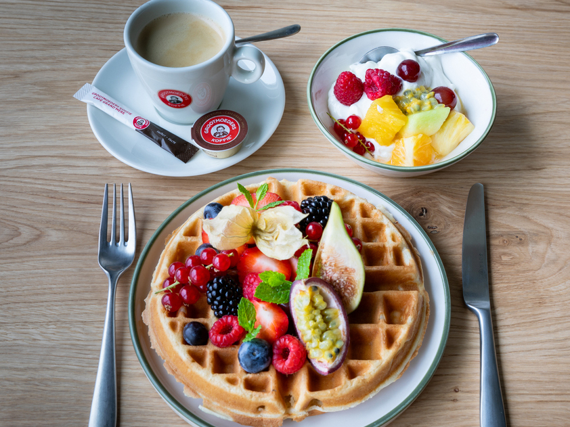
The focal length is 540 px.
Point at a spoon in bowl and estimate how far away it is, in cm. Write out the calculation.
Pixel: (440, 48)
Edges: (359, 61), (498, 40)
Size in the image = sqrt((498 - 359)^2 + (61 - 40)^2) = 141 px
Physical size ≈ 11.8 cm
Distance from the camera = focal length * physical size / size in the image = 540 * 11.8 / 141 = 45.2 cm
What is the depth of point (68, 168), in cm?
42.8
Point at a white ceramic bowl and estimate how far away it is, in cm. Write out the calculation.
Pixel: (415, 40)
Edges: (311, 74), (495, 109)
Size in the image = sqrt((495 - 311)^2 + (109 - 74)^2) = 187 px
Physical size ≈ 15.7 cm
Distance from the camera = focal length * physical size / size in the image = 540 * 15.7 / 187 = 45.3 cm
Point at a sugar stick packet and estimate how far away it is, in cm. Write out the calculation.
Pixel: (137, 122)
Edges: (80, 88), (193, 155)
Size in the image = sqrt((193 - 80)^2 + (155 - 88)^2) = 131 px
Physical size ≈ 10.4 cm
Distance from the camera = focal length * physical size / size in the image = 540 * 10.4 / 131 = 42.9 cm
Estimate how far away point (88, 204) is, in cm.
41.3
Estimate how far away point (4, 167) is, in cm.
42.2
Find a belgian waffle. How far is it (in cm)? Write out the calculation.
Pixel: (302, 389)
Edges: (166, 369), (422, 283)
Size in the image = sqrt((422 - 166)^2 + (369 - 283)^2) = 270 px
Physical size ≈ 17.1 cm
Distance from the camera = focal length * physical size / size in the image = 540 * 17.1 / 270 = 34.2 cm
